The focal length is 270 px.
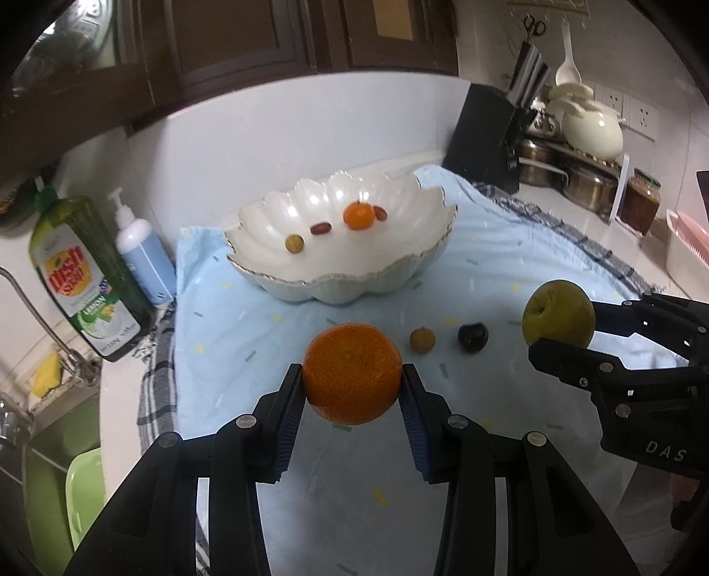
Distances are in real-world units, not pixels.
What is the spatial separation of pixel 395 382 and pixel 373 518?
0.12m

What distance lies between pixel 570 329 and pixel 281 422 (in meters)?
0.14

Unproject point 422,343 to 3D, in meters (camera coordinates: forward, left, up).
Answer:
(0.230, -0.062, -0.037)

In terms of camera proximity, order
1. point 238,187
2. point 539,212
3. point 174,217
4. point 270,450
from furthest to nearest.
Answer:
point 539,212 > point 238,187 > point 174,217 > point 270,450

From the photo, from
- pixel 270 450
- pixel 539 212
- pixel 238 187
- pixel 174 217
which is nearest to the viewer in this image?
pixel 270 450

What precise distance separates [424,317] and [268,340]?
0.16m

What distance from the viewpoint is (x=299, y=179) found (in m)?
0.42

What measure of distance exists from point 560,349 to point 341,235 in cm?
33.1

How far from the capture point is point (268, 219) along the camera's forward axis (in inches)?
15.01

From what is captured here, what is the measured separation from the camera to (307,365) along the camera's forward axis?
0.11m

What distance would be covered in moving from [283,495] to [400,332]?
0.18 m

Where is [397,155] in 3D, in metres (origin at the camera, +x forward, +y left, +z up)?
(0.504, -0.097, 0.304)

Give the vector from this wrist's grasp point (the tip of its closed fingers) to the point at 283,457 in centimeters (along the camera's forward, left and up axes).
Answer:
(-5.9, 2.0, -1.3)

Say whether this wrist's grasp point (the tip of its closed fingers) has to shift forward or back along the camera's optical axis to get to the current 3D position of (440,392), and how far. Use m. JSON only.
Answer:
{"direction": "forward", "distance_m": 0.076}

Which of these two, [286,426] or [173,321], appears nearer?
[286,426]

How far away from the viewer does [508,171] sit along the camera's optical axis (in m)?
0.43

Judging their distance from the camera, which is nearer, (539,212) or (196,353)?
(196,353)

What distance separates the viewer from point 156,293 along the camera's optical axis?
30.8cm

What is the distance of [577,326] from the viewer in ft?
0.34

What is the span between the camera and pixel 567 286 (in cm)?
11.6

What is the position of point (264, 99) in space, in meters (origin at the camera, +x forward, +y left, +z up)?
(0.307, 0.128, 0.300)

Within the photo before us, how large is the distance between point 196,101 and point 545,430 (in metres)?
0.57

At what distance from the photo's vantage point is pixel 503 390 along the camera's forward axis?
196 millimetres

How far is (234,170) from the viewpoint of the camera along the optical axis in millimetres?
351

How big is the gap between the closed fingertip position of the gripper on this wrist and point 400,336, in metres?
0.13

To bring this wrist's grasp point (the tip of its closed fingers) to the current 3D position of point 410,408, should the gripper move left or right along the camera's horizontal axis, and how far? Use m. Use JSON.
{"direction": "right", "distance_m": 0.022}

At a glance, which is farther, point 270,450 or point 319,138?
point 319,138
